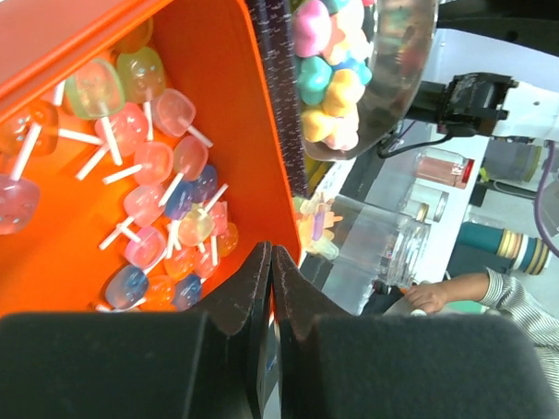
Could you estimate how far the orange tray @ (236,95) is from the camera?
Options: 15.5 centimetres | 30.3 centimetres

15.5 centimetres

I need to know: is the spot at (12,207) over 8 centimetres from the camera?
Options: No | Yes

Yes

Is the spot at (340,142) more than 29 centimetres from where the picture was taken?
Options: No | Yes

No

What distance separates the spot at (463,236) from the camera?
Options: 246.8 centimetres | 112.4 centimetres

246.8 centimetres

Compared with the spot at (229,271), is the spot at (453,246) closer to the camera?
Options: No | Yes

No

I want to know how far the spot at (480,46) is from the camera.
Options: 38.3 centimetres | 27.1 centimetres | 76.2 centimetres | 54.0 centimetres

76.2 centimetres

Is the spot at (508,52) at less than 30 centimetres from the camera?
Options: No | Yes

No

